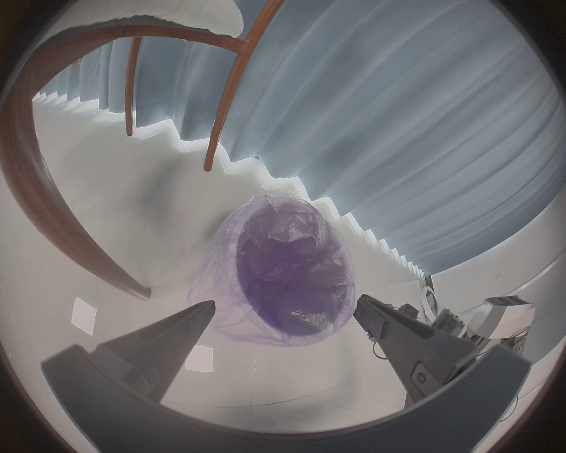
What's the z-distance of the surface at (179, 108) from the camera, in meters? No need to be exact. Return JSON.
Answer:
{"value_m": 0.39}
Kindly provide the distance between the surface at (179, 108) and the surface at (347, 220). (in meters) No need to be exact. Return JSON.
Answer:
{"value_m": 0.99}
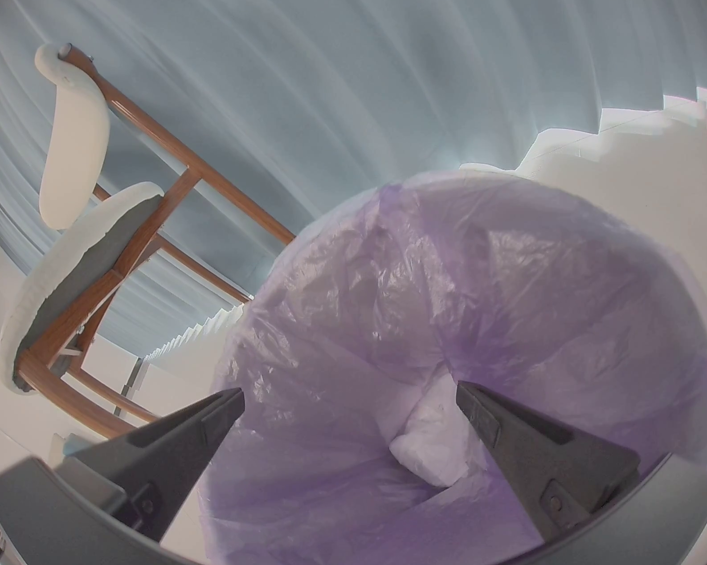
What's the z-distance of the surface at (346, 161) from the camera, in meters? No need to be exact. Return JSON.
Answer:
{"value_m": 0.48}
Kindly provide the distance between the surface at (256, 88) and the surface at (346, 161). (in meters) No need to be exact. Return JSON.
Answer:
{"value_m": 0.24}
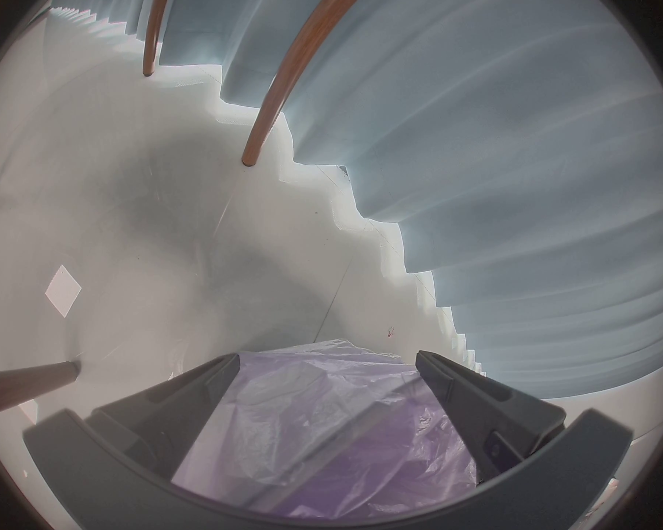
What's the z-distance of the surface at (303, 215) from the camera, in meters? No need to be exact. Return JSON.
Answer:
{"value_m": 0.37}
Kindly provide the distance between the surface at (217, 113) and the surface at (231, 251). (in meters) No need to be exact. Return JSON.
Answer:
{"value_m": 0.31}
